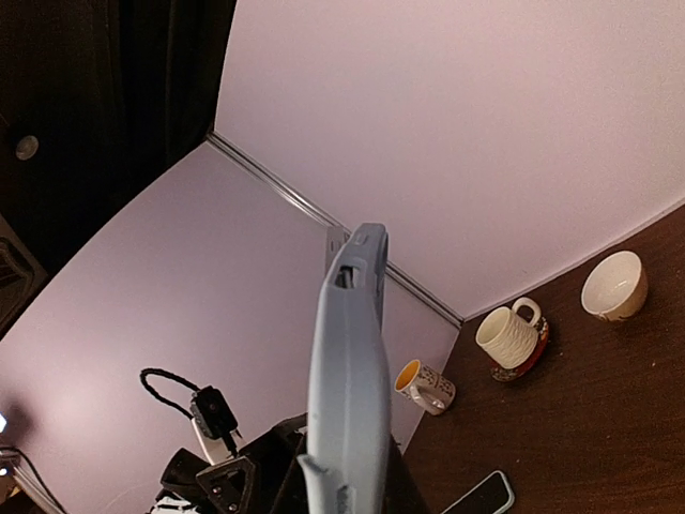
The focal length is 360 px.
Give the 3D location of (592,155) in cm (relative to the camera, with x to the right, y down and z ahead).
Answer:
(43.0, -17.3, 52.4)

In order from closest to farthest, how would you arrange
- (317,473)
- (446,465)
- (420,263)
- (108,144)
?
(317,473) < (446,465) < (420,263) < (108,144)

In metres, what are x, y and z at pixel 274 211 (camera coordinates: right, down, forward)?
(-0.205, -0.119, 0.999)

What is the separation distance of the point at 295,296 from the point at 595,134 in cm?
76.1

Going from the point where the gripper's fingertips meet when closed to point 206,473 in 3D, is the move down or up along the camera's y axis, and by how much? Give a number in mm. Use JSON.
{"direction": "down", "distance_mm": 140}

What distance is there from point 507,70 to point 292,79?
475 mm

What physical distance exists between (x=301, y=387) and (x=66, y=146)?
2335 mm

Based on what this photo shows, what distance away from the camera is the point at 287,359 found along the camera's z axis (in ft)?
2.74

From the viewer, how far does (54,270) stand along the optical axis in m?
2.22

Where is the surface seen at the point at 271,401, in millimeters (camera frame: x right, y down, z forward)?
(-176, 337, 777)

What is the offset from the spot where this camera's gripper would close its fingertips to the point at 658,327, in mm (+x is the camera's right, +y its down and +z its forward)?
(435, 48, 281)

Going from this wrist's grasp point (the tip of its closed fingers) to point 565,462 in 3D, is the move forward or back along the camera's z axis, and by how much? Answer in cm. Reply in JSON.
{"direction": "forward", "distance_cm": 28.7}

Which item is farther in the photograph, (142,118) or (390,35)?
(142,118)

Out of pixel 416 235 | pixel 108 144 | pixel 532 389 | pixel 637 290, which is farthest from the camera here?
pixel 108 144

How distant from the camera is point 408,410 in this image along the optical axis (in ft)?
2.79

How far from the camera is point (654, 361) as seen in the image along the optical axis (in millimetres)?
349

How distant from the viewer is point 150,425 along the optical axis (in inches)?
25.46

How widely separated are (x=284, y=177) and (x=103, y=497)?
0.95 m

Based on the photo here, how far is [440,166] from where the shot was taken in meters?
0.73

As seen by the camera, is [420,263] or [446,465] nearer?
[446,465]

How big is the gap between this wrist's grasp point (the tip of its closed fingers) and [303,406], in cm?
77.7

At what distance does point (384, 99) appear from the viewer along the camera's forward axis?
2.259 feet

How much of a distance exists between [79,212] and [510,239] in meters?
2.96

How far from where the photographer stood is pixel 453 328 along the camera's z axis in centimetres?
103.9

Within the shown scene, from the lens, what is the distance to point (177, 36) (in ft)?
7.13

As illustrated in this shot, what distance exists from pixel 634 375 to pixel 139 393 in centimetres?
90.8

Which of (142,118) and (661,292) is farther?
(142,118)
